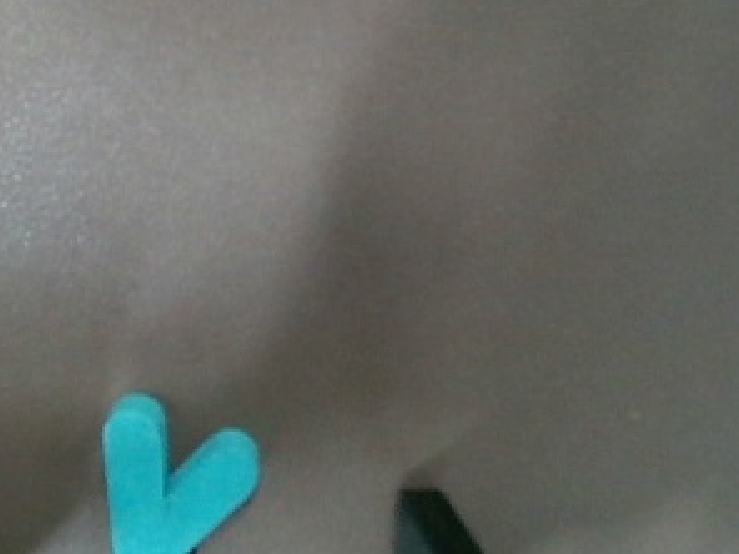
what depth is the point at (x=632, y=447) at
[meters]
Around 0.153 meters.
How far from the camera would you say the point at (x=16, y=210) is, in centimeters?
The point at (x=16, y=210) sits about 13.9 centimeters away.
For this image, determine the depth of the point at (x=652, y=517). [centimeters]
Looks like 15.6 centimeters.
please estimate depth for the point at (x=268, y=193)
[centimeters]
Its depth is about 14.1 centimeters.
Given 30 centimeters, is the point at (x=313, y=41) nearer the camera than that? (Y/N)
Y
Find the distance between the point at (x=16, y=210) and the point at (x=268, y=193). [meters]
Somewhere around 0.038 meters.
